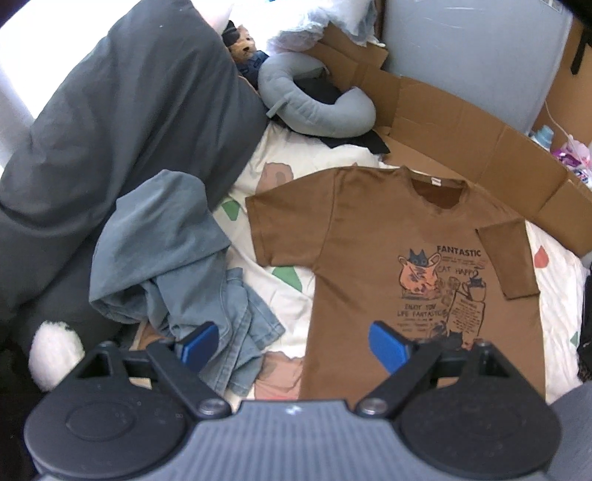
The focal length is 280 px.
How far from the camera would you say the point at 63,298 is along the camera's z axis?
336mm

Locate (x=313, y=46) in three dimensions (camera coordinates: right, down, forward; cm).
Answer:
(4.8, -53.9, 53.1)

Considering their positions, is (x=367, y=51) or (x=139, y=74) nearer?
(x=139, y=74)

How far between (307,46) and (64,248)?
26.96 inches

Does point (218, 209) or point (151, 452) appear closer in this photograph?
point (151, 452)

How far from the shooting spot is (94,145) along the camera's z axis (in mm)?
304

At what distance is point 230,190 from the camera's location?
1.906 feet

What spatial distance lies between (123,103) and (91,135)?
0.229 feet

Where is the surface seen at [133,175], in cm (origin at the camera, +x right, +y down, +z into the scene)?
(-26.5, -13.9, 37.9)

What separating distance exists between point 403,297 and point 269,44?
26.44 inches

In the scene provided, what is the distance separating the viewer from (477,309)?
0.440 metres

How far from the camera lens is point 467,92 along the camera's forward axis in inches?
17.62

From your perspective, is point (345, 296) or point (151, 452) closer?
point (151, 452)

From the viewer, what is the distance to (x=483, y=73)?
1.241ft

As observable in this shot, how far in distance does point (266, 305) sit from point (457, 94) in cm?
64.4

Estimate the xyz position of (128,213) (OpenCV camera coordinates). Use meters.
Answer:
(-0.243, -0.068, 0.343)

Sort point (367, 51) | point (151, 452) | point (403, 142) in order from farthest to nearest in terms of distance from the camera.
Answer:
point (403, 142) → point (367, 51) → point (151, 452)

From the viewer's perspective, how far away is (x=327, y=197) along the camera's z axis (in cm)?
52.1

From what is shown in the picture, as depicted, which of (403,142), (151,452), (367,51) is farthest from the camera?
(403,142)

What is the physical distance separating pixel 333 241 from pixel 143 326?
1.360 feet

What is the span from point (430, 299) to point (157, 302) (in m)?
0.474

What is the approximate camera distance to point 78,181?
0.303 metres

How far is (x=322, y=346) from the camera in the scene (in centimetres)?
43.5
